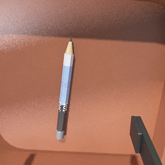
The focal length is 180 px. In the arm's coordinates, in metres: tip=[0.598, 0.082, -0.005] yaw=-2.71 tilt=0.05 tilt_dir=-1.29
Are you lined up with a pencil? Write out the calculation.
Pencil: pixel (64, 90)
Spot straight below the gripper: (64, 90)
Error right in the image ≈ 0.000 m
Error up in the image ≈ 0.000 m
Image right, in the arm's axes = (cos(yaw), sin(yaw)) = (cos(-2.71), sin(-2.71)) = (-0.908, -0.418)
Image up, in the arm's axes = (-sin(yaw), cos(yaw)) = (0.418, -0.908)
Move = error right × image right + error up × image up = 0.000 × (-0.908, -0.418) + 0.000 × (0.418, -0.908) = (0.000, 0.000) m
New position = tip + move = (0.598, 0.082) + (0.000, 0.000) = (0.598, 0.082) m
Distance to move = √(0.000² + 0.000²) = 0.000 m
Lined up (within 0.02 m)? 0.000 < 0.02, so yes
